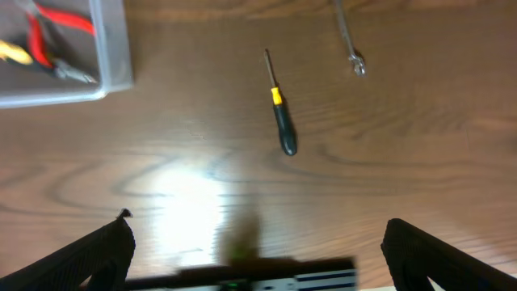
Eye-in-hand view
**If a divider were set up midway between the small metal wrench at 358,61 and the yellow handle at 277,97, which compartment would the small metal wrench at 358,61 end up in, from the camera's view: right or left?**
right

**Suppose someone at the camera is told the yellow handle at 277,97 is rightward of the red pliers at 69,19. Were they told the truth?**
yes

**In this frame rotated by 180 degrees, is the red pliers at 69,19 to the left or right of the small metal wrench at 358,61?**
right

